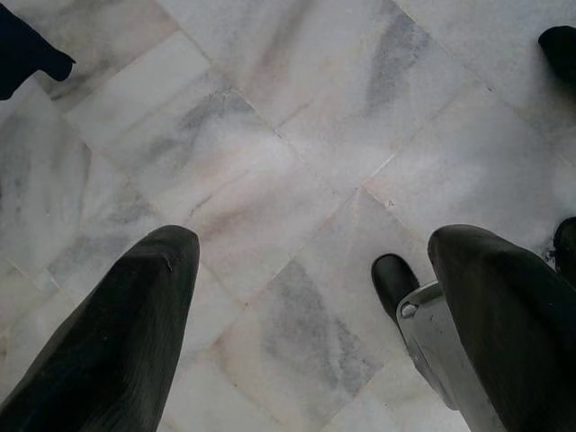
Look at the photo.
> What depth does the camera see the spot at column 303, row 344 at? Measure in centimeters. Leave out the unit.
63.9
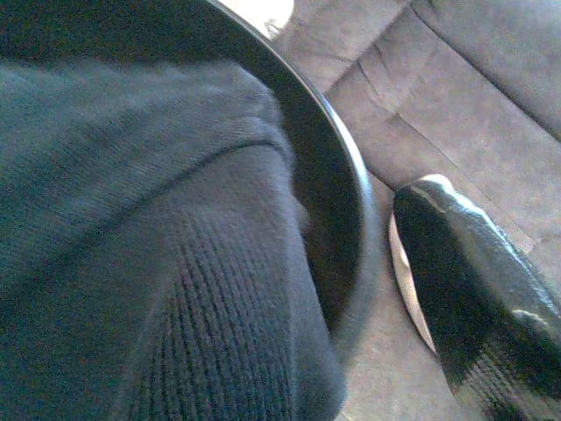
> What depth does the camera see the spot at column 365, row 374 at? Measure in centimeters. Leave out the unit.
51.1
